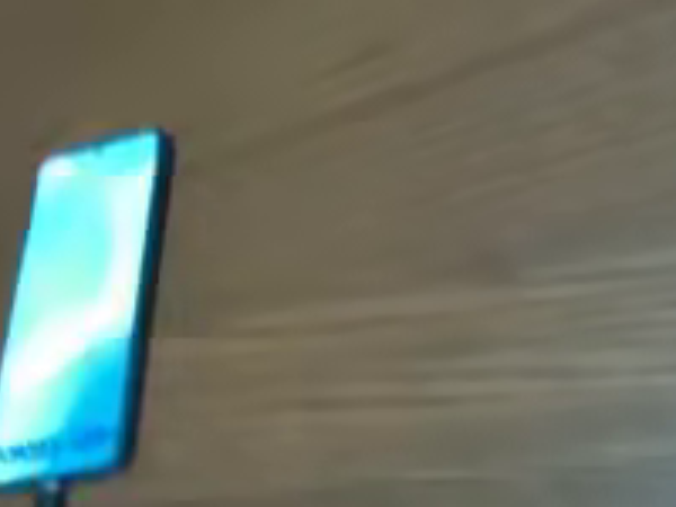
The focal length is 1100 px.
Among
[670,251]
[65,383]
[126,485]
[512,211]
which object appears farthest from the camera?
[65,383]

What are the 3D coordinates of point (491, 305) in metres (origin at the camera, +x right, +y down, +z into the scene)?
(0.057, 0.019, 0.401)

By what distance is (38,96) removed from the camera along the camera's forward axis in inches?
23.38

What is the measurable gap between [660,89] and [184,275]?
0.713 ft

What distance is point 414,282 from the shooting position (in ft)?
1.39

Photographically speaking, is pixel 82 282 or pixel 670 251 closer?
pixel 670 251

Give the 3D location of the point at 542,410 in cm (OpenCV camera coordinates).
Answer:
(7.1, 5.4, 37.4)

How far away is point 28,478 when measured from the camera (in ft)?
1.58

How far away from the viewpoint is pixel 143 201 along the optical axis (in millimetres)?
506

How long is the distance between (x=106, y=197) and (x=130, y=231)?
0.03m

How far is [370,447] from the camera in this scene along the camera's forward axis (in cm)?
40.4

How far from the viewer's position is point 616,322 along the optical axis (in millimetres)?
371

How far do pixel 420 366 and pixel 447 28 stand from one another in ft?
0.50

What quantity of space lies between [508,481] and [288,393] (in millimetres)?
101

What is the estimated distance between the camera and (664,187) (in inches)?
15.05

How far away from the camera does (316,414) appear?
0.42 metres

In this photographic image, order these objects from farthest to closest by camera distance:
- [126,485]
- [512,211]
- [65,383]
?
[65,383] → [126,485] → [512,211]

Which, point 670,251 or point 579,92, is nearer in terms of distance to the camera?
point 670,251

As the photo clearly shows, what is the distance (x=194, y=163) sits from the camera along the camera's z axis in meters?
0.51

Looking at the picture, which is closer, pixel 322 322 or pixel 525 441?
pixel 525 441

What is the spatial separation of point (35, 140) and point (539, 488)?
1.101 ft

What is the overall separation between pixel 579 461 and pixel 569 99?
0.14 metres

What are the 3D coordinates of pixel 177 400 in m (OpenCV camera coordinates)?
(-0.062, 0.058, 0.461)
